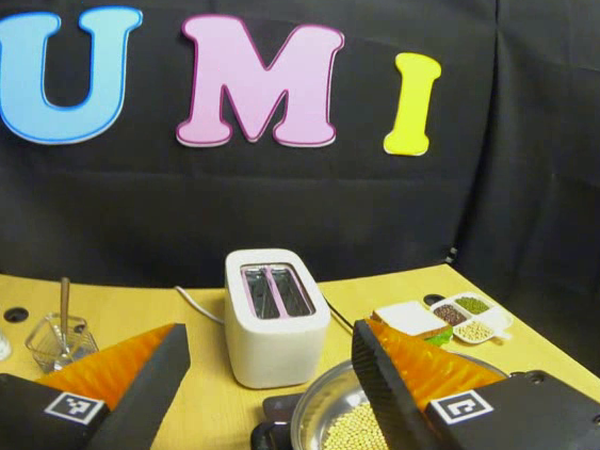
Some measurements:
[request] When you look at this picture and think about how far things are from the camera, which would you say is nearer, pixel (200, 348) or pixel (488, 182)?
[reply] pixel (200, 348)
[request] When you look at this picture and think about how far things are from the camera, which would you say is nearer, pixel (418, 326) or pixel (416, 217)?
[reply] pixel (418, 326)
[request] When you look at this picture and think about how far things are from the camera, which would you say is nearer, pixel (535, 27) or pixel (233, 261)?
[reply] pixel (233, 261)
